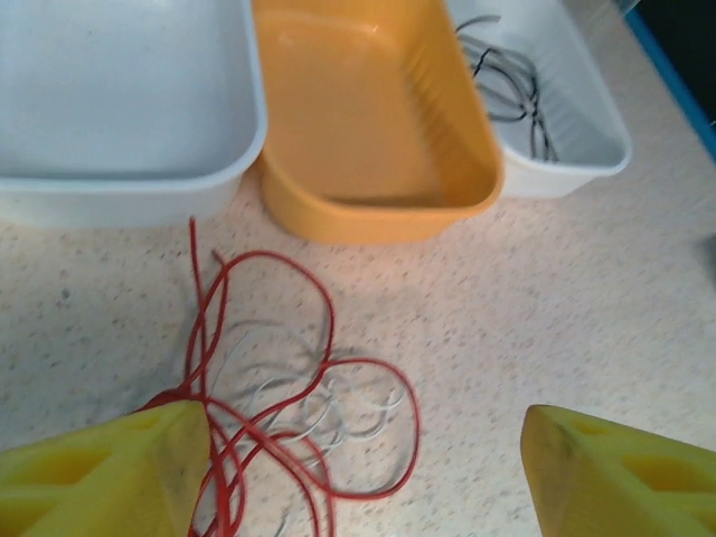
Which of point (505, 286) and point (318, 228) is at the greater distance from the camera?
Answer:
Point (505, 286)
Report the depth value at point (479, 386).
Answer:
299 mm
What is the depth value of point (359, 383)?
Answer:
269 mm
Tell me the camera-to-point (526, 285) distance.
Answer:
352 mm
